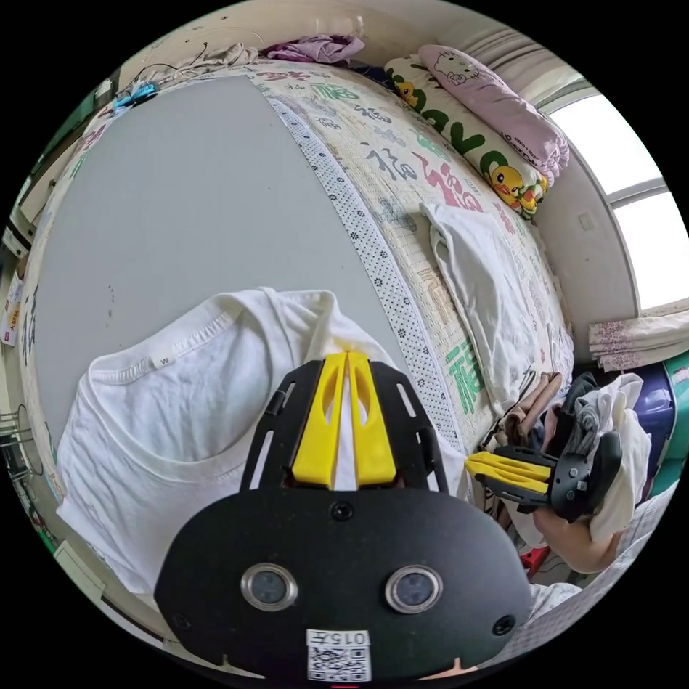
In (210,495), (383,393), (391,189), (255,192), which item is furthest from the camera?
(391,189)

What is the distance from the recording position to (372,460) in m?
0.06

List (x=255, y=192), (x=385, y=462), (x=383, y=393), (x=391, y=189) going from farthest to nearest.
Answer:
(x=391, y=189), (x=255, y=192), (x=383, y=393), (x=385, y=462)

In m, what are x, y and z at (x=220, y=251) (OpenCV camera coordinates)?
(-0.112, -0.085, 0.154)

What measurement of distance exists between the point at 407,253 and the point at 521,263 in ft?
1.63

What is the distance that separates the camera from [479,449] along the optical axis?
0.821 feet

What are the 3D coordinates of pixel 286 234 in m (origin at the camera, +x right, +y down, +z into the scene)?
(-0.057, -0.109, 0.180)

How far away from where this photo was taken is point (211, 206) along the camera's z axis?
0.508 ft

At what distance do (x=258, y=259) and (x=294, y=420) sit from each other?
0.15 metres

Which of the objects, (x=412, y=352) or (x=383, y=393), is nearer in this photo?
(x=383, y=393)

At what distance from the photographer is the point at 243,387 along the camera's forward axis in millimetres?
145

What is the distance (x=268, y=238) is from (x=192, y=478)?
8.74 inches

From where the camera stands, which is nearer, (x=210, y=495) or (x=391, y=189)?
(x=210, y=495)

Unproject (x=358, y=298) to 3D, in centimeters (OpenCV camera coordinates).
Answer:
(1.4, -4.5, 19.7)

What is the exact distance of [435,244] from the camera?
9.73 inches

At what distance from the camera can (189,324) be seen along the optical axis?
0.434 feet

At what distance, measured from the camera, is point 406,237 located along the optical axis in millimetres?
244

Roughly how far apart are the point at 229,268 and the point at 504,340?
0.39 meters

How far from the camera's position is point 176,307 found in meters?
0.13

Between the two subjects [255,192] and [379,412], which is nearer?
[379,412]

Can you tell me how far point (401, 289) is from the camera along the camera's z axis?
221 millimetres

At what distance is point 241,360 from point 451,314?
0.844ft

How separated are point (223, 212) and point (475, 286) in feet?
1.10
